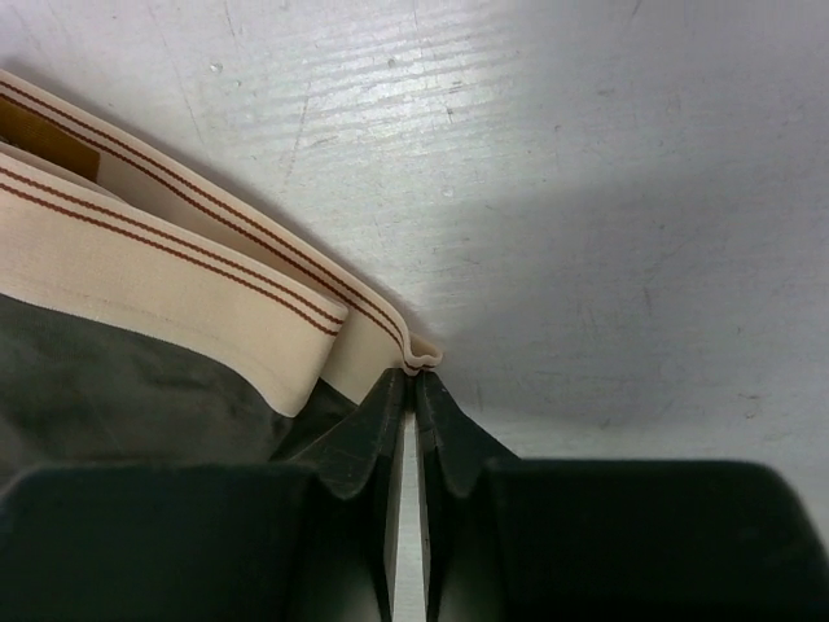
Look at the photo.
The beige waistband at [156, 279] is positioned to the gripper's left.
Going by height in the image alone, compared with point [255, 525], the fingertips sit higher.
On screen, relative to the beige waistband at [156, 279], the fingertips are lower.
